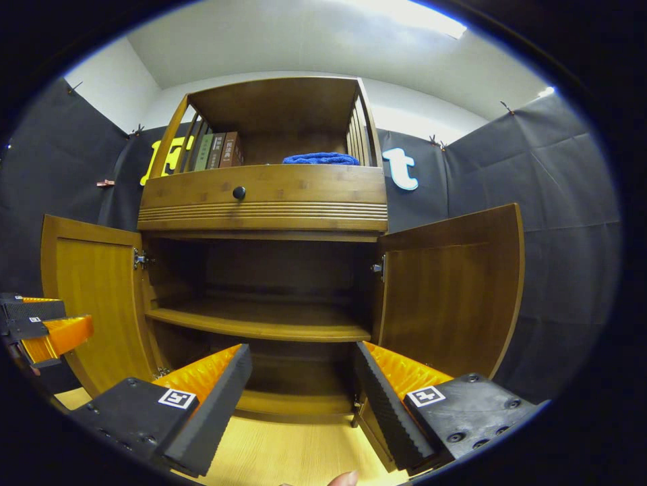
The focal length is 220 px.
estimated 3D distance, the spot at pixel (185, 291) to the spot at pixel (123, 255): 11.6 in
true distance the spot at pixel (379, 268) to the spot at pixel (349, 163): 10.9 in
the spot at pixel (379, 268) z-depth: 15.3 in
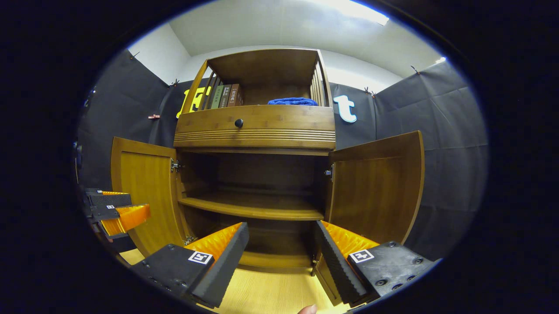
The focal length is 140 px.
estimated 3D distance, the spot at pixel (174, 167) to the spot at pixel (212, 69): 24.2 in
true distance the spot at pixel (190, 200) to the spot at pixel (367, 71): 82.8 in
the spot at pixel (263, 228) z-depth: 29.4 in
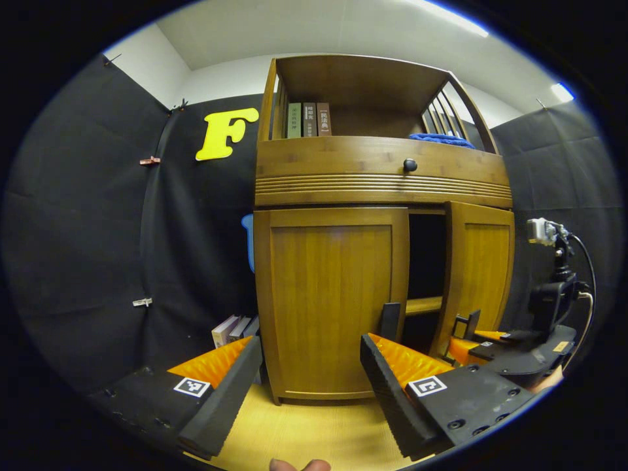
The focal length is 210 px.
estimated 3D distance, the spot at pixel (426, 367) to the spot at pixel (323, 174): 13.9 in
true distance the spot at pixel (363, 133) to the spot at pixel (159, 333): 54.0 in
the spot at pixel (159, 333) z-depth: 27.1 in
